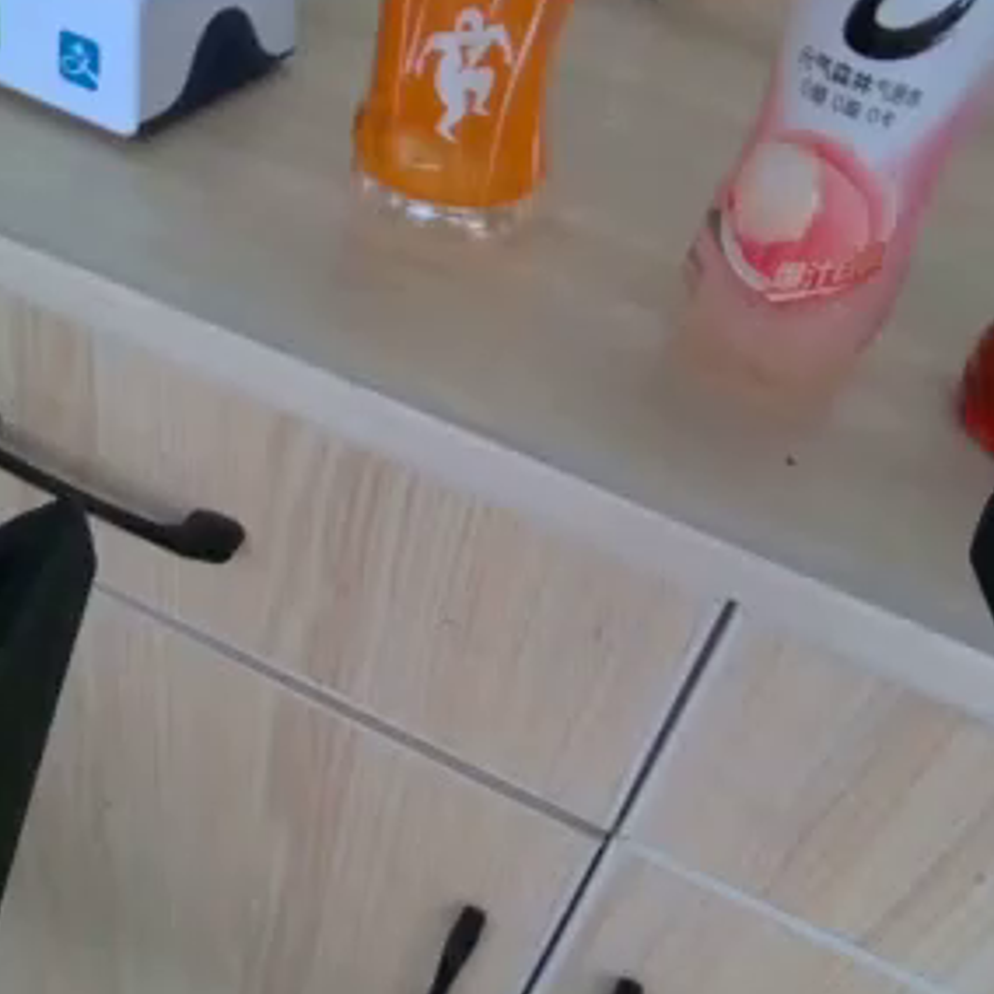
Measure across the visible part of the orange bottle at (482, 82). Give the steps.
True size ≈ 5.8 cm
Opposite edges: (372, 63), (548, 94)
Size in pixels = √((548 - 372)² + (94 - 63)²) = 179 px
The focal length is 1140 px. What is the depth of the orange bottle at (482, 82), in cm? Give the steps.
Depth = focal length · true size / size in pixels = 1140 · 5.8 / 179 = 36.9 cm
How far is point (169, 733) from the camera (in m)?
0.56
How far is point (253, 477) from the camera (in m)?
0.39
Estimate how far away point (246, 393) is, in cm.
36.6
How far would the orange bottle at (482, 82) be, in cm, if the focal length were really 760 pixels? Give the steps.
Depth = focal length · true size / size in pixels = 760 · 5.8 / 179 = 24.6 cm
